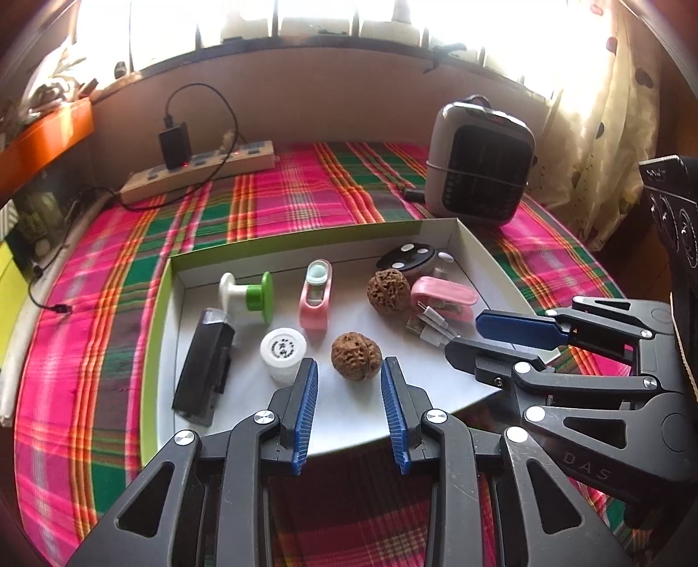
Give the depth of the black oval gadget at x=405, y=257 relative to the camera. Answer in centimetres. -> I'd estimate 20 cm.
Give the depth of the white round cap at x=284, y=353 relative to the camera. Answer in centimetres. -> I'd estimate 14 cm.
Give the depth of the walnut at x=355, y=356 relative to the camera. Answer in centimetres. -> I'd estimate 14 cm.
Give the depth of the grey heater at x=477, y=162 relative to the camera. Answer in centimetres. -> I'd estimate 22 cm.
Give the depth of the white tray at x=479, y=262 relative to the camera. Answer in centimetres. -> I'd estimate 20 cm.
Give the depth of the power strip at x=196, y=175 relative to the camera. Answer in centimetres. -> I'd estimate 31 cm.
